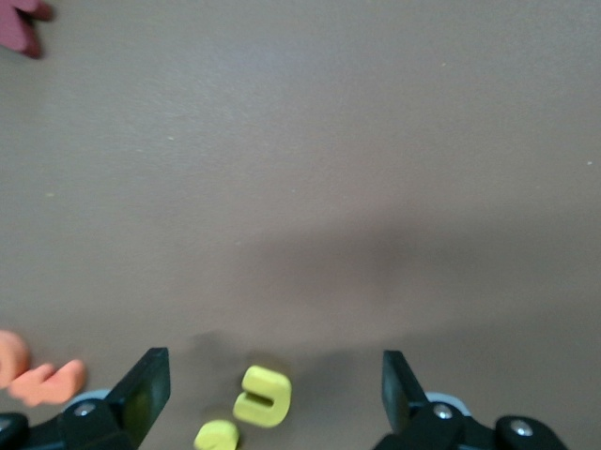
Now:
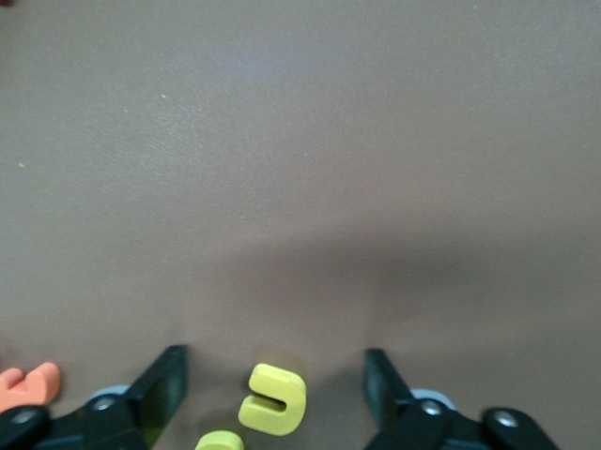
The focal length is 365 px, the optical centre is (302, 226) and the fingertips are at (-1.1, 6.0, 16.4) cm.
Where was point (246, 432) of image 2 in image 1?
[240, 424]
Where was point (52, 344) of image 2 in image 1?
[78, 342]
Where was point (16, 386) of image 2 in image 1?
[48, 381]
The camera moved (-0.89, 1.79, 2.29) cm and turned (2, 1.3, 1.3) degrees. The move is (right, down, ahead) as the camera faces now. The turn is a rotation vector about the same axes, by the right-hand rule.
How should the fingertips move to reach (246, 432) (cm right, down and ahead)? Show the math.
Match in image 1: (240, 424)
Lens distortion: small
Corrected for the turn = (240, 424) rotated by (-2, -1.3, -1.3) degrees = (235, 443)
Shift in x = 235 - 246 = -11 px
Pixels from centre = 235 - 302 = -67 px
Depth = (focal length * move right - pixels from centre * move ahead) / shift = (365 * (-0.89) - (-67) * 2.29) / (-11) = (-324.85 - (-153.43)) / (-11) = -171.42 / (-11) = 15.6 cm
Right of the camera = (x - centre x) * depth / focal length = (246 - 302) * 15.6 / 365 = -2.4 cm
Down from the camera = (y - centre y) * depth / focal length = (432 - 226) * 15.6 / 365 = 8.8 cm
Offset = (right, down, depth) - fingertips = (-2.4, 8.8, 15.6) - (-1.1, 6.0, 16.4) = (-1.3, 2.8, -0.8) cm
Would the fingertips close on that exact spot? no
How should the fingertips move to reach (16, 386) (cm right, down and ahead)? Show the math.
Match in image 1: (48, 381)
Lens distortion: small
Corrected for the turn = (48, 381) rotated by (-2, -1.3, -1.3) degrees = (35, 405)
Shift in x = 35 - 16 = 19 px
Pixels from centre = 35 - 302 = -267 px
Depth = (focal length * move right - pixels from centre * move ahead) / shift = (365 * (-0.89) - (-267) * 2.29) / 19 = (-324.85 - (-611.43)) / 19 = 286.58 / 19 = 15.1 cm
Right of the camera: about -12.0 cm
Down from the camera: about 6.7 cm
Offset = (right, down, depth) - fingertips = (-12.0, 6.7, 15.1) - (-1.1, 6.0, 16.4) = (-10.9, 0.7, -1.3) cm
Would the fingertips close on that exact spot? no
